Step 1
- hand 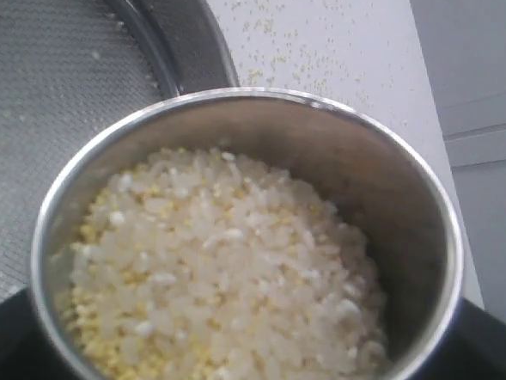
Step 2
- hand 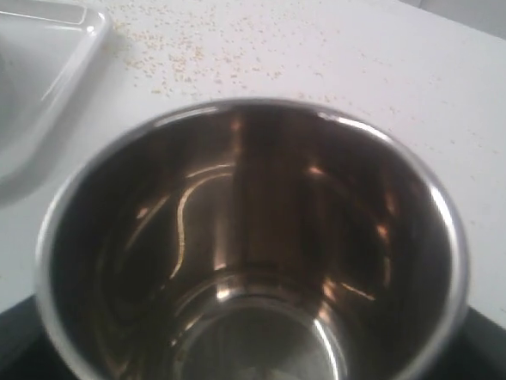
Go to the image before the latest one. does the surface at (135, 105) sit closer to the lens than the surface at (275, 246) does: No.
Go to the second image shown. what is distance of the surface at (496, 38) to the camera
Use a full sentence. As far as I can tell, the surface at (496, 38) is 0.395 metres from the camera.
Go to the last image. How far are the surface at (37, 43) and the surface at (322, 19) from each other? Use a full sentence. A straight line from the surface at (37, 43) to the surface at (322, 19) would be 0.242 metres long.
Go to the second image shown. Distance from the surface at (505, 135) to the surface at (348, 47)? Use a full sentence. Taking depth into account, the surface at (348, 47) and the surface at (505, 135) are 0.141 metres apart.
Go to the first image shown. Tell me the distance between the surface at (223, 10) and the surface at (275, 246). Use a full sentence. The distance of the surface at (223, 10) from the surface at (275, 246) is about 0.234 metres.
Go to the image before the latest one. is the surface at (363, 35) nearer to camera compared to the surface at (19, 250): No.
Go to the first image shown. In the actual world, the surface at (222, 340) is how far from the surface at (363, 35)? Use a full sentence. distance from the surface at (222, 340) to the surface at (363, 35) is roughly 0.380 metres
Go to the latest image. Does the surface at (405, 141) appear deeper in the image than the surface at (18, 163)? Yes.
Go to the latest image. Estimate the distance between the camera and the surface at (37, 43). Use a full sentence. The camera is separated from the surface at (37, 43) by 0.309 metres.
